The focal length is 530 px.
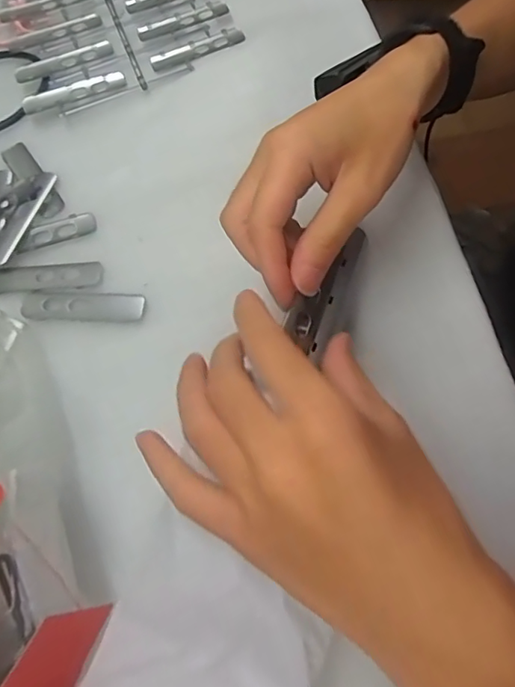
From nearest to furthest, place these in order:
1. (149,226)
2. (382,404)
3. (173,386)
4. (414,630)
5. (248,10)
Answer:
(414,630) < (382,404) < (173,386) < (149,226) < (248,10)

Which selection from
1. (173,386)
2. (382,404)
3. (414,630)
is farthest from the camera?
(173,386)

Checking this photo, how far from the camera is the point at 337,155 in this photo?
0.796ft

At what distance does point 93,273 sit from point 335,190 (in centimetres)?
18.2

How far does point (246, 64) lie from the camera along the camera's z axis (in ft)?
1.282

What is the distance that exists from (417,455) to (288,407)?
0.053 metres

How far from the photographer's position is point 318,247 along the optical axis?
256 mm

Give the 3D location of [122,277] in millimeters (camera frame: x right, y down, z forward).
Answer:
(-87, -45, 355)

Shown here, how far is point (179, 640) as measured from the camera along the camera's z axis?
0.773 feet

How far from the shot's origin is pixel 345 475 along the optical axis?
0.187 m

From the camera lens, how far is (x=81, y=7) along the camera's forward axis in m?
0.439

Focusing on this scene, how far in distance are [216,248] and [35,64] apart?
0.756 ft

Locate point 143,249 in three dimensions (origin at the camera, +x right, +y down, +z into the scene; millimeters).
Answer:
(-75, -65, 359)

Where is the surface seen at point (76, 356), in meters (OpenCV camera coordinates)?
(-0.108, 0.005, 0.343)

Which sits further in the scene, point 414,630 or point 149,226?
point 149,226

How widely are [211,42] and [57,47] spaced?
0.127 metres

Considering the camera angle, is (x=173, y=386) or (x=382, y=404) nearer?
(x=382, y=404)

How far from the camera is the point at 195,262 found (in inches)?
13.78

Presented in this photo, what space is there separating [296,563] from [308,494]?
0.095 feet

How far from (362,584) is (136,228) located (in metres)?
0.265

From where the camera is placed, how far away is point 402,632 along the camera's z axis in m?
0.185

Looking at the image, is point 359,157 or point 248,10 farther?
point 248,10

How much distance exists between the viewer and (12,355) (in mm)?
345
